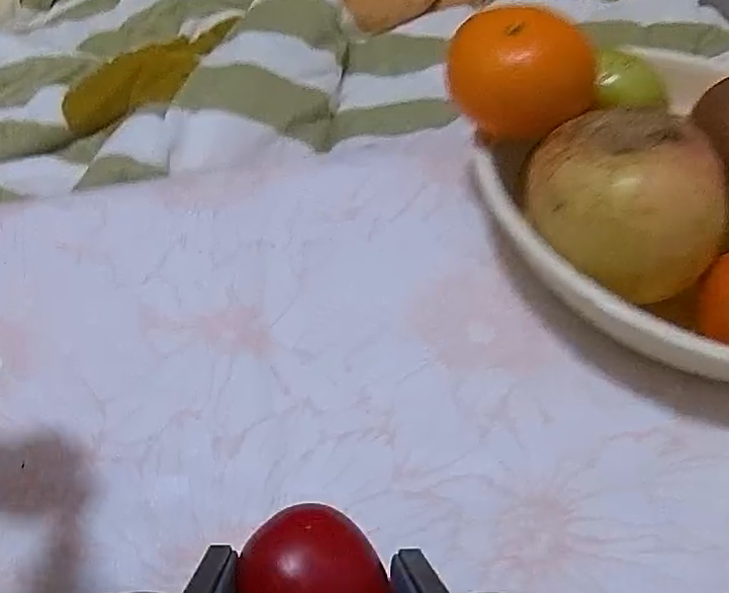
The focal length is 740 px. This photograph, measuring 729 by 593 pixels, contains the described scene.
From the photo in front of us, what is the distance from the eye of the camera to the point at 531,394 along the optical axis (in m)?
0.25

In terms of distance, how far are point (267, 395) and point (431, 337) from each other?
0.201 feet

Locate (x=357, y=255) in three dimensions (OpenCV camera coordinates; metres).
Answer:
(-0.003, -0.016, 0.296)

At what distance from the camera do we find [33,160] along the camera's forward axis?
2.183 feet

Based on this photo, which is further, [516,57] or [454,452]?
[516,57]

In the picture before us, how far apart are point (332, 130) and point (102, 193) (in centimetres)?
37.4

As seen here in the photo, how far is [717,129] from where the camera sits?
25.1 cm

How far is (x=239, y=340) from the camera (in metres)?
0.27

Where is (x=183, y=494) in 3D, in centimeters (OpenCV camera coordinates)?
(-5.6, 6.1, 22.6)

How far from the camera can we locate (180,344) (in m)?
0.27

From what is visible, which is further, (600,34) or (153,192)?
(600,34)

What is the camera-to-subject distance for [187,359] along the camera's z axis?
0.863 feet

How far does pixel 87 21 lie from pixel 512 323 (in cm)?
78.9

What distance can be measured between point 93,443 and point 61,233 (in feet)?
0.38

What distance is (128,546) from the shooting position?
213 millimetres

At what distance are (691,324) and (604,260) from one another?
0.159 ft

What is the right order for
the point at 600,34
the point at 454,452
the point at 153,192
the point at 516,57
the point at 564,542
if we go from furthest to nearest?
the point at 600,34, the point at 153,192, the point at 516,57, the point at 454,452, the point at 564,542

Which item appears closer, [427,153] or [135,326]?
[135,326]

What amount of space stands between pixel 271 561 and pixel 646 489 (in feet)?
0.48

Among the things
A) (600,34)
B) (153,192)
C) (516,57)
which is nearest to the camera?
(516,57)

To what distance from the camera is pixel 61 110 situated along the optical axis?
69.6 centimetres

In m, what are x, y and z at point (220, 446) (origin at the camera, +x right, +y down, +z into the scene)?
(-0.046, 0.048, 0.238)

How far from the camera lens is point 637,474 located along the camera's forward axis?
227 millimetres
